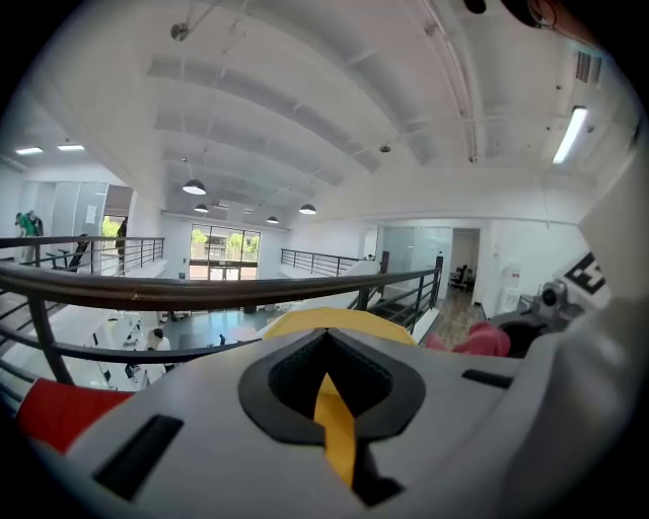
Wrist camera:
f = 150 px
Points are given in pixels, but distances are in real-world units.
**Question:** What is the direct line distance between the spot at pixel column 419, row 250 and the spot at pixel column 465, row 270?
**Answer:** 217.3 centimeters

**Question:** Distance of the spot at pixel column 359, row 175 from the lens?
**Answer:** 437.9 centimeters

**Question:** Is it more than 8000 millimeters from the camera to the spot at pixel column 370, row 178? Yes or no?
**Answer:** No

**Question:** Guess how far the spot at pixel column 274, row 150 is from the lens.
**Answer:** 334.2 centimeters

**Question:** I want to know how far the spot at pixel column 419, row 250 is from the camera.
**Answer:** 428.9 centimeters

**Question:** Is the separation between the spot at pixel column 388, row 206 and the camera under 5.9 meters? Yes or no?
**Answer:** Yes

